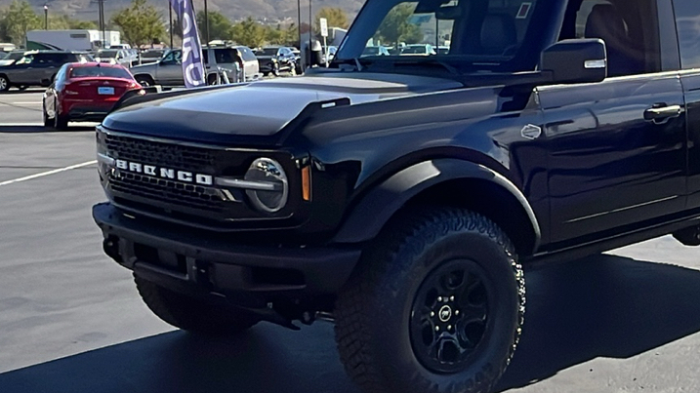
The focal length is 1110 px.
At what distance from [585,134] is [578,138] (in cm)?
5

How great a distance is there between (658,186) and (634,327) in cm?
84

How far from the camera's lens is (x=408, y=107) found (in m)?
4.62

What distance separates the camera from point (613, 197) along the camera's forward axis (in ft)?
17.6

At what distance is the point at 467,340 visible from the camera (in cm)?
476

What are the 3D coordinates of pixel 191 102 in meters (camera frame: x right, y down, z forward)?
(-0.71, -0.43, 5.12)

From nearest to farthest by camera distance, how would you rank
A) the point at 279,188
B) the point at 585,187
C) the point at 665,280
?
1. the point at 279,188
2. the point at 585,187
3. the point at 665,280

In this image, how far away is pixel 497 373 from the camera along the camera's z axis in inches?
188

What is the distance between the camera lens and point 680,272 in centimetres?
724

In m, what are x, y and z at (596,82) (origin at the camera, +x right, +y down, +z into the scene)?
(1.18, -0.55, 5.24)

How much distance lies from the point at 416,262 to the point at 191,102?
4.56 ft

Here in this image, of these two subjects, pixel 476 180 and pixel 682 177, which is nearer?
pixel 476 180

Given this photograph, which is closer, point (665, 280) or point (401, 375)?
point (401, 375)

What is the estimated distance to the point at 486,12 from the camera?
18.0 ft

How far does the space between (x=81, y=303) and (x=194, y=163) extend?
8.43 feet

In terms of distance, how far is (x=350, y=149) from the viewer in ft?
14.4

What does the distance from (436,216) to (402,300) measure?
414 millimetres

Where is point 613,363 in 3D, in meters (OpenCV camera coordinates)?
(1.28, 0.81, 5.29)

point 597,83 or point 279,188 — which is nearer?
point 279,188

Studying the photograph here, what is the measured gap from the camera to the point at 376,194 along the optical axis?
441cm

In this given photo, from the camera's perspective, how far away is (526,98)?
4.96m

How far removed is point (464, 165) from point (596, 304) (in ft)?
7.23

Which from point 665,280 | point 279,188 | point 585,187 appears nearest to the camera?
point 279,188
